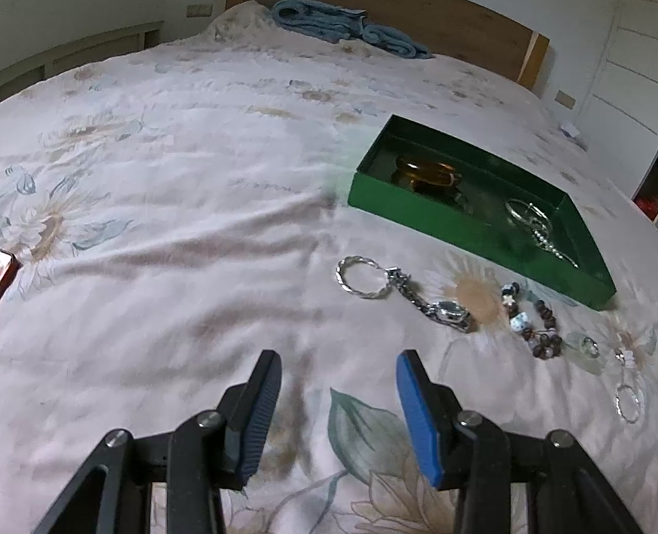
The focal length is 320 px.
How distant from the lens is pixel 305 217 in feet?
0.851

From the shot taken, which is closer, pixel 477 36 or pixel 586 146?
pixel 477 36

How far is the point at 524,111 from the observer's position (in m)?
1.102

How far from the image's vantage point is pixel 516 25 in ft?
4.009

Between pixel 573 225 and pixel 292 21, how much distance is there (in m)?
1.379

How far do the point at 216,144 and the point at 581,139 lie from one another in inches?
92.32

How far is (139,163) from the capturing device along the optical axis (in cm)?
28.0

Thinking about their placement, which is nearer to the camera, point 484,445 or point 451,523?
point 484,445

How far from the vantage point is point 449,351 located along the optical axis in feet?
0.628

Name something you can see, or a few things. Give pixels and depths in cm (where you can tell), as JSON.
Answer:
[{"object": "silver chain", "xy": [538, 226]}, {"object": "green tray", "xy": [454, 226], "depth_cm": 26.4}, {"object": "small watch", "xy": [452, 314], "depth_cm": 21.2}, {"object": "blue blanket", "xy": [344, 27], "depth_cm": 114.8}, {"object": "beaded bracelet", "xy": [536, 321]}, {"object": "headboard", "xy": [397, 3], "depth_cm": 126.6}]

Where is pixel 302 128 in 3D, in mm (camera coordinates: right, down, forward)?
(-35, -180, 393)

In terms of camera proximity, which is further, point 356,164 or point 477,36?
point 477,36

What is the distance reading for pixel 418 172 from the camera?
0.314 m

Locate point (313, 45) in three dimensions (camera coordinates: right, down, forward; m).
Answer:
(-0.073, -0.931, 1.123)

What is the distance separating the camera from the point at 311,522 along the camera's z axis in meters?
0.113

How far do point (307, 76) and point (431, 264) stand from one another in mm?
614

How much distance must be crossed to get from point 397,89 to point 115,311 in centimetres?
81.4

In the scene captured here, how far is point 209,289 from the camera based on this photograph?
0.192 metres
